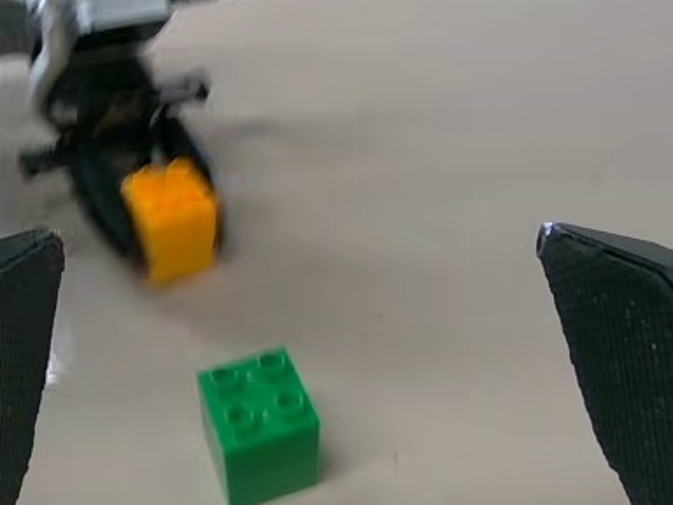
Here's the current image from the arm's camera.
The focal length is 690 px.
Verify: width of the green cube seen at <260, 428> > 0.9 inches?
Yep
Estimate, in the real 3D scene, the distance from the yellow-orange cube seen at <170, 220> to the green cube seen at <260, 428>. Use inches.
4.1
What's the z-distance of the yellow-orange cube seen at <170, 220> from the camera, in inches?
11.3
